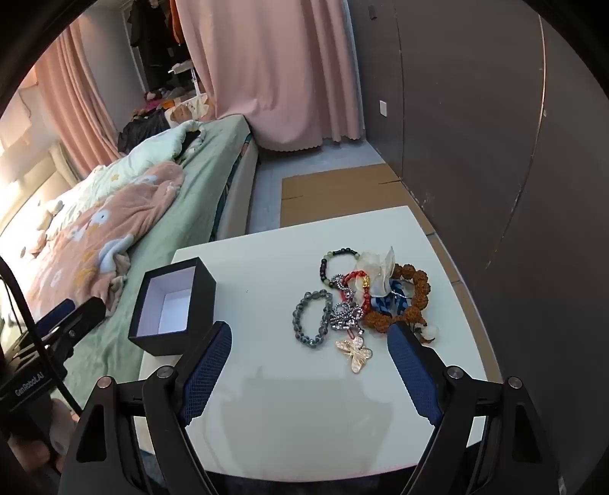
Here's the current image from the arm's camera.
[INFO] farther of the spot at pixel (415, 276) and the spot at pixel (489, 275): The spot at pixel (489, 275)
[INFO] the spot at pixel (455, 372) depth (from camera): 2.6 inches
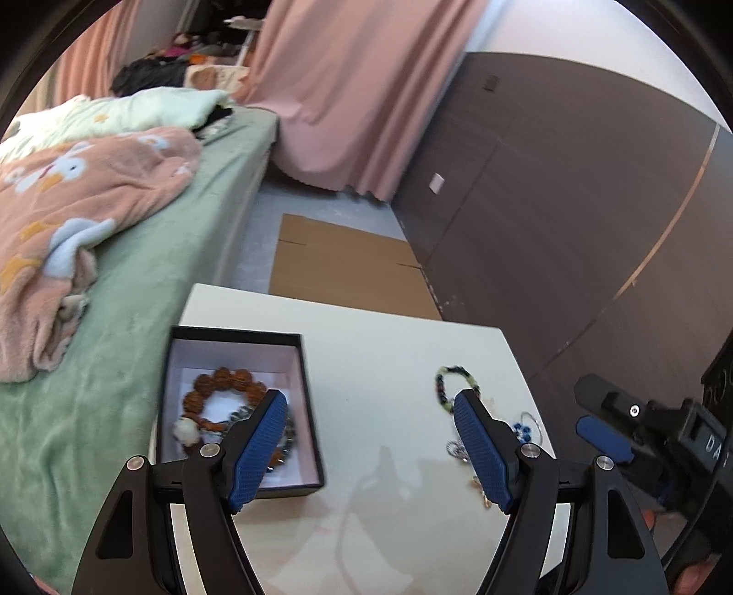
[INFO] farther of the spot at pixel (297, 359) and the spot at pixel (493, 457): The spot at pixel (297, 359)
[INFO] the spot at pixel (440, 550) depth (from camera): 7.0 inches
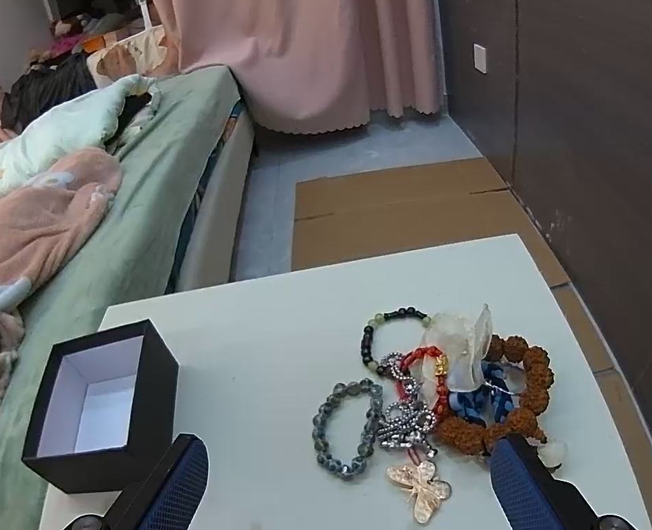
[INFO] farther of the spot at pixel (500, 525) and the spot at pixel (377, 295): The spot at pixel (377, 295)
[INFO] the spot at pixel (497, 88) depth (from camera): 45.2 inches
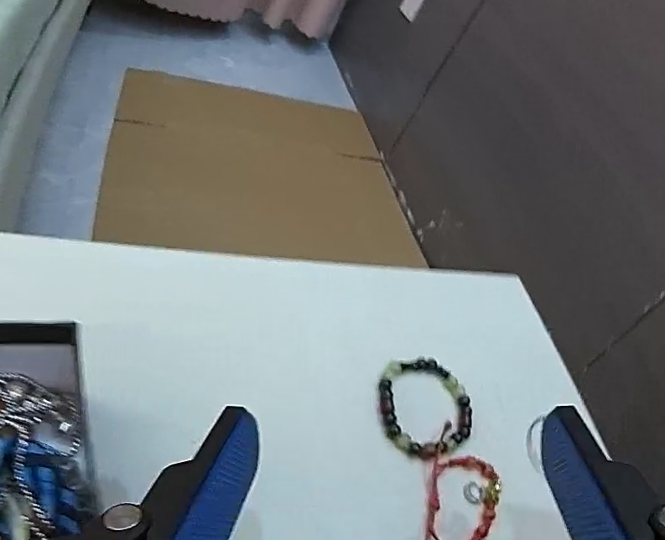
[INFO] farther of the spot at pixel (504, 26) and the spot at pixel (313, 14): The spot at pixel (313, 14)
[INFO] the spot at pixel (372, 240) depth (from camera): 43.3 inches
